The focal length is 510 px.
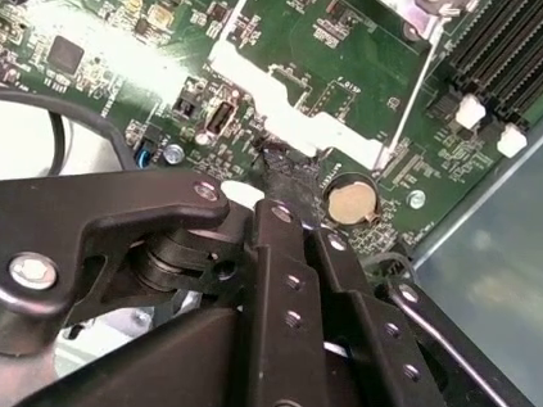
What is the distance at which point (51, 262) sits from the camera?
0.072 m

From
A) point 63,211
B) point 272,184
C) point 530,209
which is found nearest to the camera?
point 63,211

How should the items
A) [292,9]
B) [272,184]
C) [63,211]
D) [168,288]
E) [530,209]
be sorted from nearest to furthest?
[63,211] < [168,288] < [272,184] < [292,9] < [530,209]

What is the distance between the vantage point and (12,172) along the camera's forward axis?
0.217 meters

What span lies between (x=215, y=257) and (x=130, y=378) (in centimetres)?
5.0

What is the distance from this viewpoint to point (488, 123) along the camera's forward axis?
0.596 feet

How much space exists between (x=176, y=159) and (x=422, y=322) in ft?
0.395

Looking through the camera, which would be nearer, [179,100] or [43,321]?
[43,321]

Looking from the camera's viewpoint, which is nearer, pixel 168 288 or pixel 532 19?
pixel 168 288

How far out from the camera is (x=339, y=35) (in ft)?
0.595

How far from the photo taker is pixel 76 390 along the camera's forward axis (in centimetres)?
5.9

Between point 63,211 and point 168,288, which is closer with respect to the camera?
point 63,211

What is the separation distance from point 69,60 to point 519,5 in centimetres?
15.6

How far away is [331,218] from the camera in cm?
21.7

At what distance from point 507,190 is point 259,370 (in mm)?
165

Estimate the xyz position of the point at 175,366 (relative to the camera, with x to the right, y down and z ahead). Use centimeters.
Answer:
(-1.4, 2.3, 7.0)

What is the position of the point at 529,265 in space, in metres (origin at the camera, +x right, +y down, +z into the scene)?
(0.107, 0.026, 0.217)

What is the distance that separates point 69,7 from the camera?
172mm

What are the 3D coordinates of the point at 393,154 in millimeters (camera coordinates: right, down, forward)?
(48, -19, 205)

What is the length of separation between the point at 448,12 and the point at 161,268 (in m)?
0.131

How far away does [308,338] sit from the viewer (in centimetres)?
8.1

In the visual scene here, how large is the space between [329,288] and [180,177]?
4.1cm

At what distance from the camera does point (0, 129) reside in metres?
0.206
